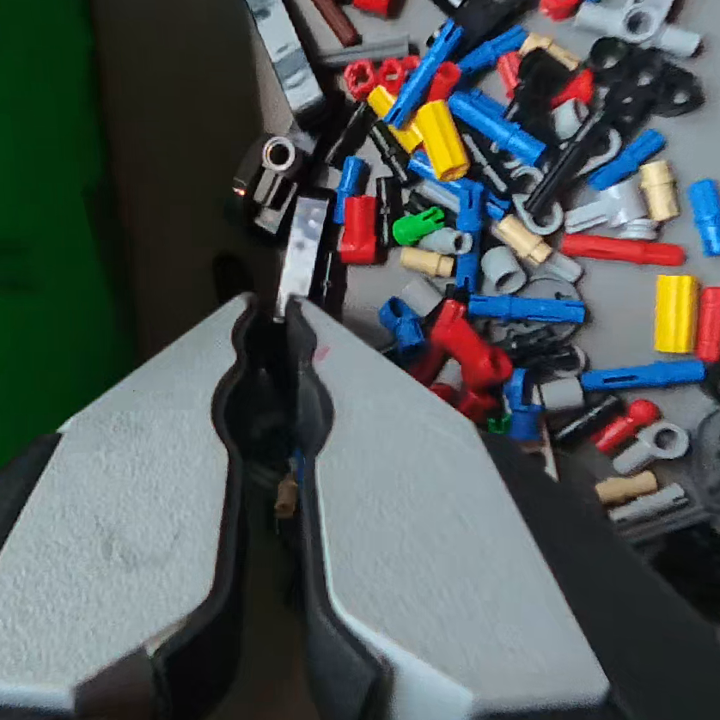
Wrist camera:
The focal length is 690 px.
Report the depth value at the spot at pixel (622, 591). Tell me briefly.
Looks like 7.7 cm.
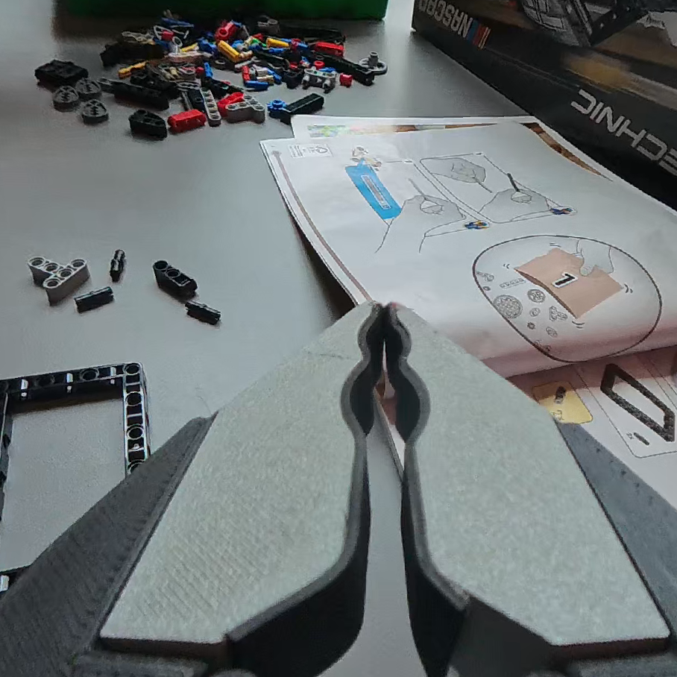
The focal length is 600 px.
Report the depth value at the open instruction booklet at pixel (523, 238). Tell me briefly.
Looks like 29.4 cm.
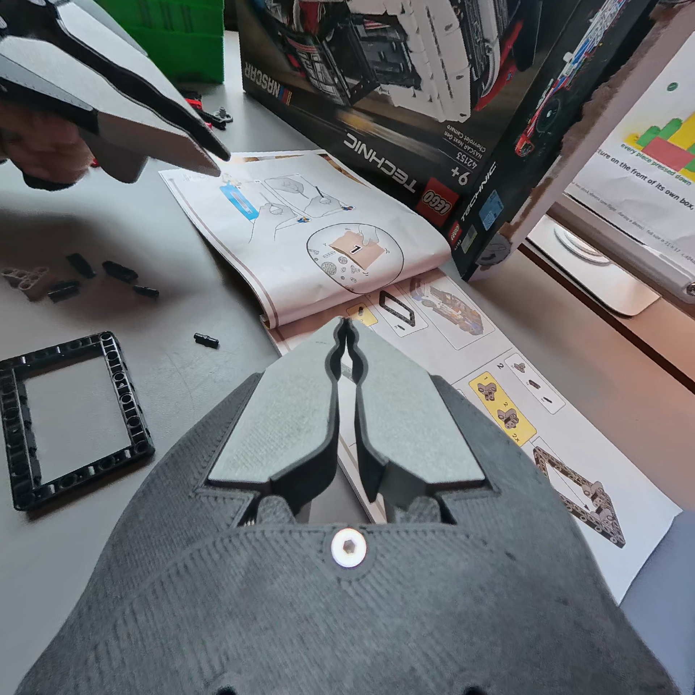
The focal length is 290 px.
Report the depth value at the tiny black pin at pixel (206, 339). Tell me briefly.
Looks like 20.4 cm.
